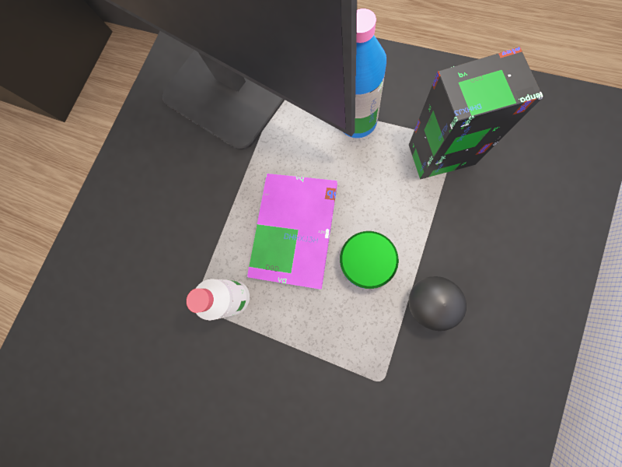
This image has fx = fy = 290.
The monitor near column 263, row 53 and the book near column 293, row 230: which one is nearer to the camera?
the monitor

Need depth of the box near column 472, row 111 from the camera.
30.1 cm

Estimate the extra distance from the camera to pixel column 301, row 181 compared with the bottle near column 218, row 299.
9.8 cm

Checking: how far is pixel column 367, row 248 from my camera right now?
42.2 cm

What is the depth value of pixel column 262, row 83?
41.4 cm

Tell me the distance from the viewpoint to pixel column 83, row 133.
143.6 cm

